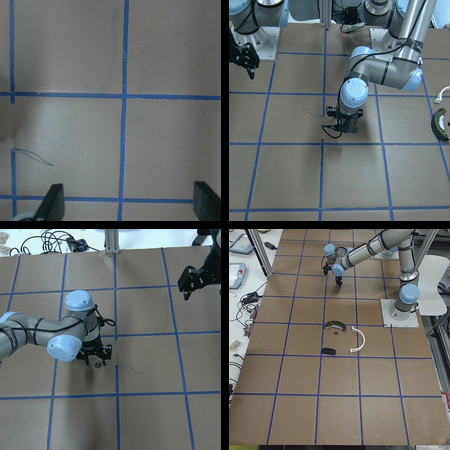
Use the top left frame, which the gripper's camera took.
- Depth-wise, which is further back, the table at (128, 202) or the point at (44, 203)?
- the table at (128, 202)
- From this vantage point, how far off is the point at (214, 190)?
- 49.2cm
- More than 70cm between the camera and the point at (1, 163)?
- no
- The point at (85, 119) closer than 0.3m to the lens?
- no
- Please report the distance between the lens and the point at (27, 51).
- 46.3cm
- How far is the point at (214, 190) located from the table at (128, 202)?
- 20.1cm
